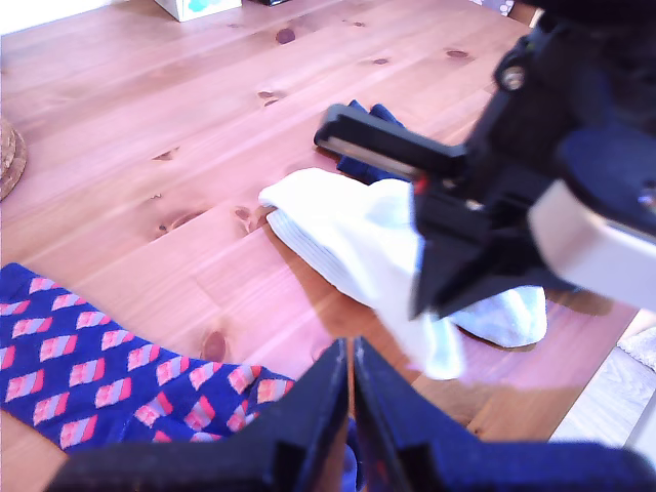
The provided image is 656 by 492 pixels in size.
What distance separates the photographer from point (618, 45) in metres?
0.140

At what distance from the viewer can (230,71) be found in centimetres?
56.6

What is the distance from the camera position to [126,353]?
31.4 cm

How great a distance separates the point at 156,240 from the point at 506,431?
0.307 m

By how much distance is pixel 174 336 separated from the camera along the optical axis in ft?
1.108

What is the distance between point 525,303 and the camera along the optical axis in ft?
1.112

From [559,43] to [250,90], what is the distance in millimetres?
446

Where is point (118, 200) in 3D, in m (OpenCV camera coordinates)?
(-0.196, -0.046, 0.421)

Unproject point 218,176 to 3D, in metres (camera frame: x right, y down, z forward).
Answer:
(-0.112, -0.072, 0.447)

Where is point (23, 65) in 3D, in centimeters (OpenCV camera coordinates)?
(-37.0, -22.2, 55.0)

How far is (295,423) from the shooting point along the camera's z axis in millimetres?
85

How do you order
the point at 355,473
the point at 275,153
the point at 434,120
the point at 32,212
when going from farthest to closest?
the point at 434,120 → the point at 275,153 → the point at 32,212 → the point at 355,473

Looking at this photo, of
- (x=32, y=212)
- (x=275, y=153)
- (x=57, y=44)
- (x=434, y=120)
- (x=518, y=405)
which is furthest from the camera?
(x=57, y=44)

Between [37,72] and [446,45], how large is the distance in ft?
1.688

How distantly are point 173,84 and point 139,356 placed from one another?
354 mm

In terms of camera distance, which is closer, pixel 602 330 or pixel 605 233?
pixel 605 233

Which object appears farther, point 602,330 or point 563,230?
point 602,330

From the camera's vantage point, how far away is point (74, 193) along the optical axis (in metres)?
0.423

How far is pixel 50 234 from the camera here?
0.392 m

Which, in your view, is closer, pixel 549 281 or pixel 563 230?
pixel 563 230

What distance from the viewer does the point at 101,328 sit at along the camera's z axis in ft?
1.068

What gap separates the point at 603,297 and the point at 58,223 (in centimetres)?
46.1

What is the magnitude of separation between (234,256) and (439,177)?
0.776 ft
